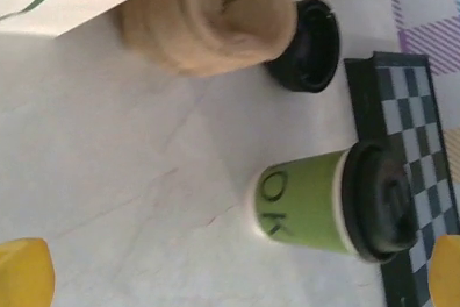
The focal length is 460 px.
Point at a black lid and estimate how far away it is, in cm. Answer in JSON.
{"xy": [380, 220], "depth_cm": 31.3}
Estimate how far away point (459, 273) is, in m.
0.082
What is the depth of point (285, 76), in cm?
42.5
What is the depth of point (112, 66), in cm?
31.9
